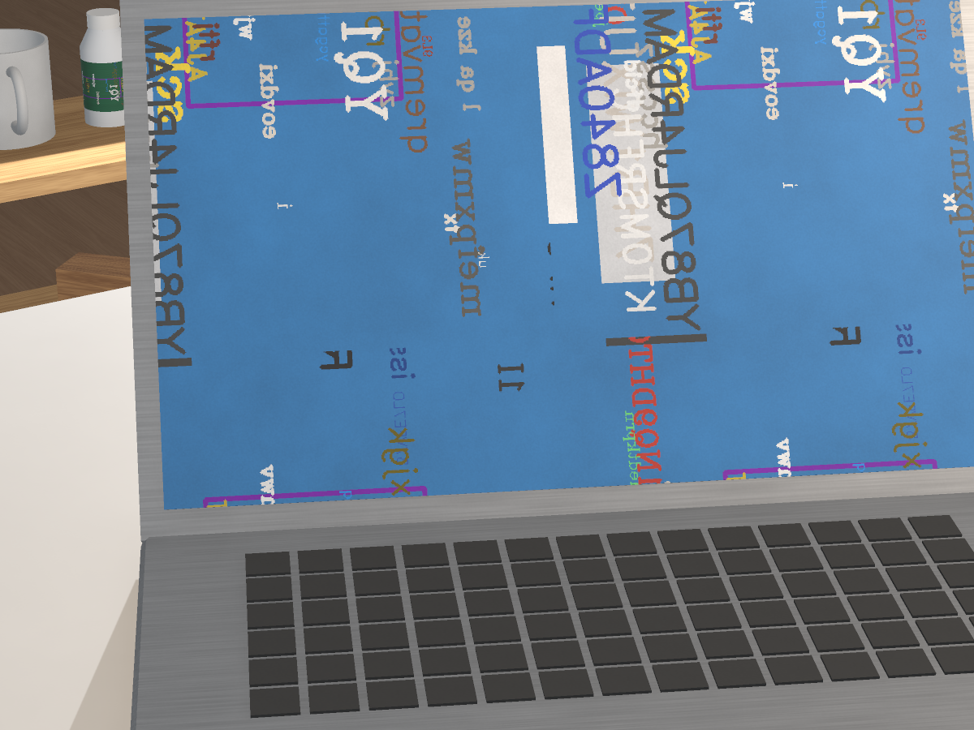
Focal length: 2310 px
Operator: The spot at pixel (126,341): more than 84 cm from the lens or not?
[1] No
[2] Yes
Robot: 2
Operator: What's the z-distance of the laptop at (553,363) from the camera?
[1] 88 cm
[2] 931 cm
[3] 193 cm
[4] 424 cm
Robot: 1
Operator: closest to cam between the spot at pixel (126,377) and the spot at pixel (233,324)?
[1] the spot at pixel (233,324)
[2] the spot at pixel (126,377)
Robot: 1
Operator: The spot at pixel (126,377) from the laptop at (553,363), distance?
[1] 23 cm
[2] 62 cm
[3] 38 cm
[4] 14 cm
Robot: 1
